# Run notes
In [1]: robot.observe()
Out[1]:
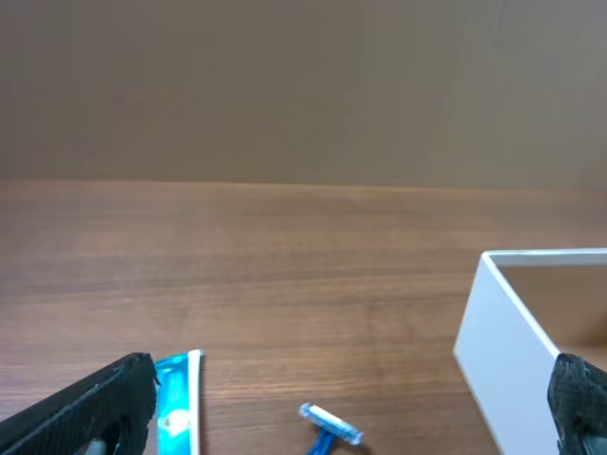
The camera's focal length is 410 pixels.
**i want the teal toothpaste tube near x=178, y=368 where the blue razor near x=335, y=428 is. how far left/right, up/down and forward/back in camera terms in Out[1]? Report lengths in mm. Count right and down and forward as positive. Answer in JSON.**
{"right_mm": 116, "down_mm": 25, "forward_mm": -39}

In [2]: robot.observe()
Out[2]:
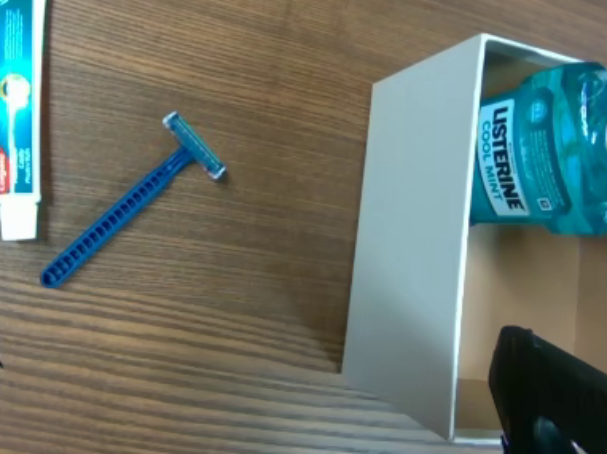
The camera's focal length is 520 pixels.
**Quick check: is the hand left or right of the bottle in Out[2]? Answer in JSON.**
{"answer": "left"}

